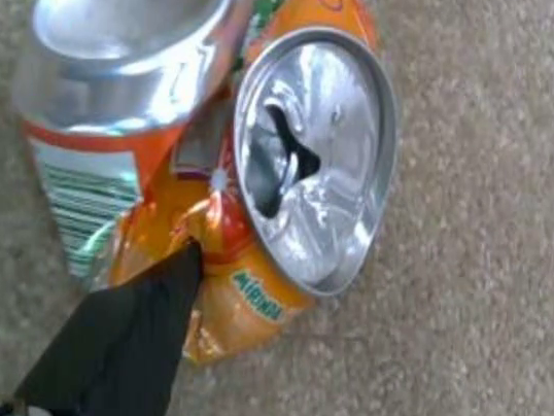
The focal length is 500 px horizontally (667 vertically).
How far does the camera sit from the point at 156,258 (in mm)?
122

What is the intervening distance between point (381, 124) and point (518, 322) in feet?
0.251

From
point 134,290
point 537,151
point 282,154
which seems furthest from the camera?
point 537,151

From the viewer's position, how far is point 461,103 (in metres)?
0.181

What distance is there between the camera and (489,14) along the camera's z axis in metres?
0.194

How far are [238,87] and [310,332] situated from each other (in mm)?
60

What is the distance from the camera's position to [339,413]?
146 millimetres

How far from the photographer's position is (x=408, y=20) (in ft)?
0.610

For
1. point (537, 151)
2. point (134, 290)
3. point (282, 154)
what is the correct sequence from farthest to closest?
point (537, 151) > point (282, 154) > point (134, 290)

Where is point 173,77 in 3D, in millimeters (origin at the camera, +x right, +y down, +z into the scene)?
(-23, -21, 117)

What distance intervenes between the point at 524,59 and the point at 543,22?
0.019 meters

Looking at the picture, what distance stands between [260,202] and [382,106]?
0.138 ft

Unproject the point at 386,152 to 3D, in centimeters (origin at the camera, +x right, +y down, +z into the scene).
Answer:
(3.1, -1.2, 14.1)

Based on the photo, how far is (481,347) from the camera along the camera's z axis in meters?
0.159

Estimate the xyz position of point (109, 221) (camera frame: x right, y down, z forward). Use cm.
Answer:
(-3.9, 0.3, 12.3)

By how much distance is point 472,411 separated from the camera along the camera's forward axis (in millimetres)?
154

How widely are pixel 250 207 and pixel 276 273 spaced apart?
0.014 metres

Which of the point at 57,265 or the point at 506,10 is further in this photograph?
the point at 506,10

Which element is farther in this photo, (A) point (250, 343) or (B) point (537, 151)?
(B) point (537, 151)

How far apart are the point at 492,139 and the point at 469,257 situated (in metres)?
0.038

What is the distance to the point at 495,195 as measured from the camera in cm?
17.4

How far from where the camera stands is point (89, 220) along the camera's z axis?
0.124m
